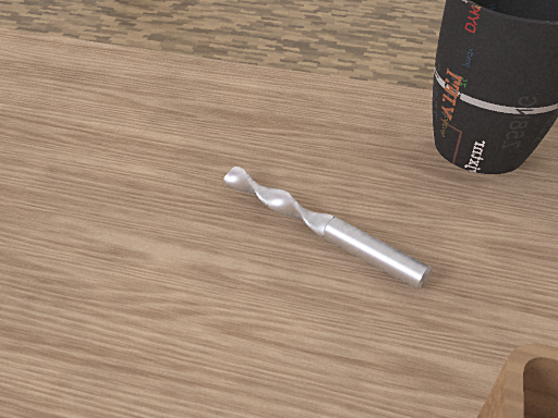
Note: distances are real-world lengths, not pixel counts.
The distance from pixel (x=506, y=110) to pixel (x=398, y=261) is 4 inches.
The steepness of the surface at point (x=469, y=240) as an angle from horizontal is 0°.
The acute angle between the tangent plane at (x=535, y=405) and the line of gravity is 0°.
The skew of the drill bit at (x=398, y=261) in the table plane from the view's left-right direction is 38°.
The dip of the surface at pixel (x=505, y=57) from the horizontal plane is 88°.
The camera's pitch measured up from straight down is 49°.
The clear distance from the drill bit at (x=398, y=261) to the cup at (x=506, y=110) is 3 inches.
